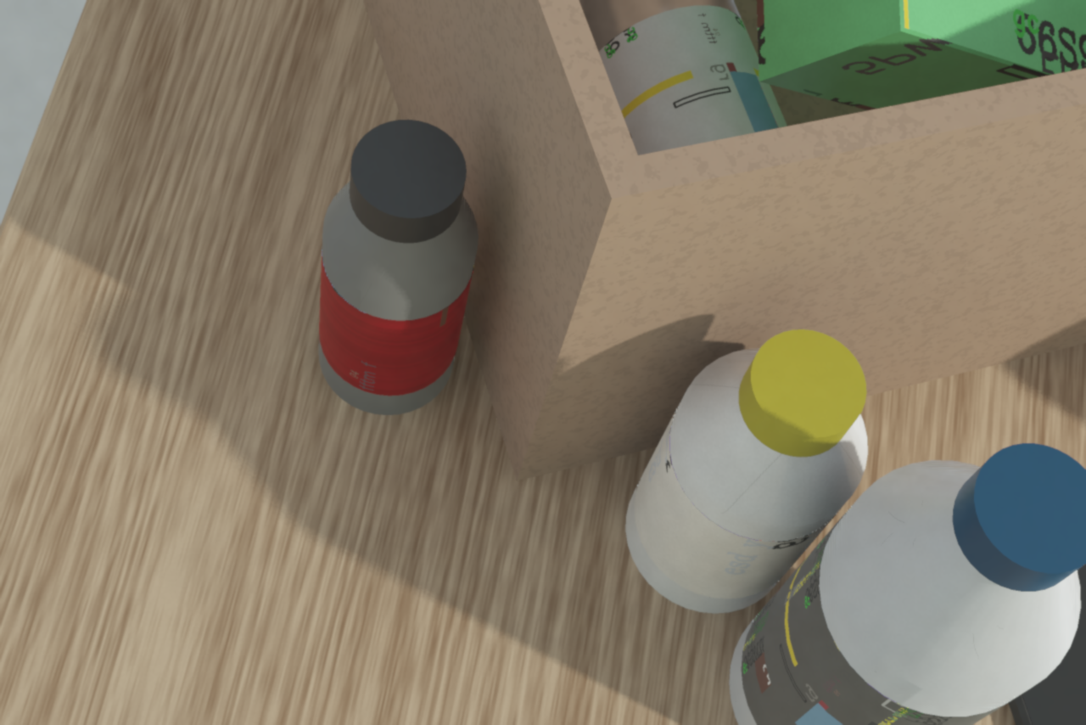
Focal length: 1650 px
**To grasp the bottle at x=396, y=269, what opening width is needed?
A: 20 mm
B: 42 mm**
B

